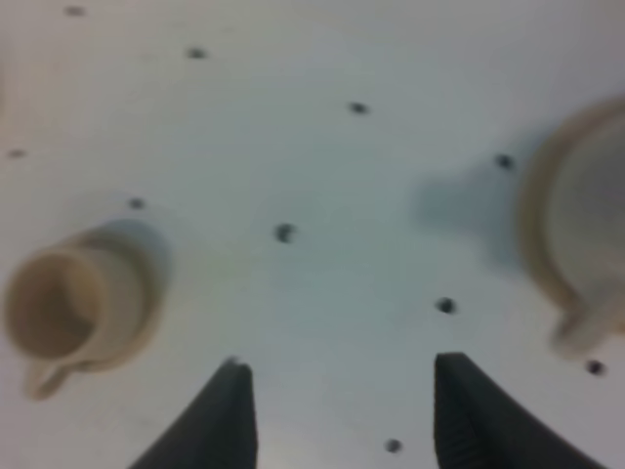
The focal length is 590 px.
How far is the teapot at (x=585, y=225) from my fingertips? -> 14.6 cm
